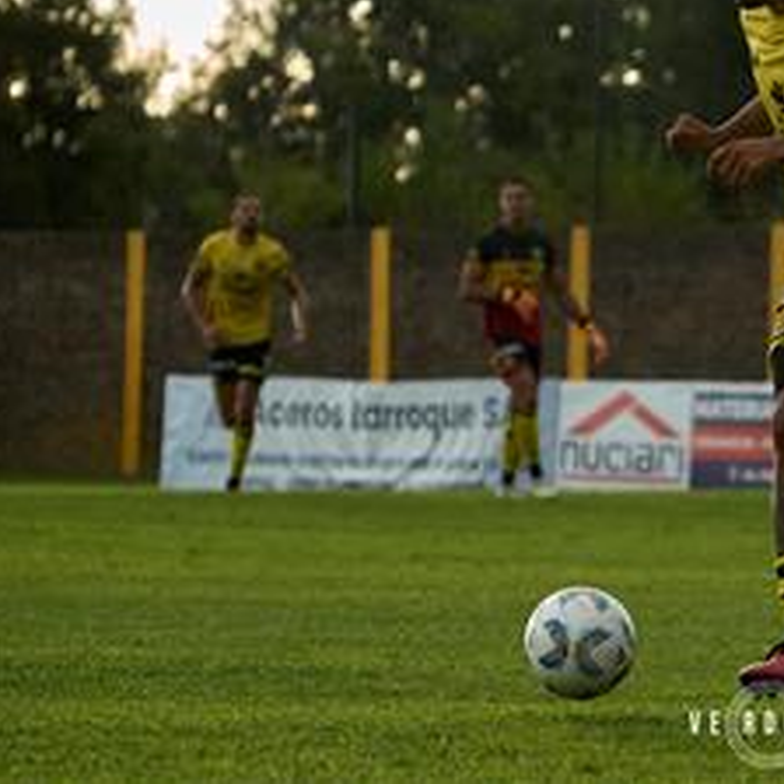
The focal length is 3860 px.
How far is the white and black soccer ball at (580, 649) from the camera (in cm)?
1021.1
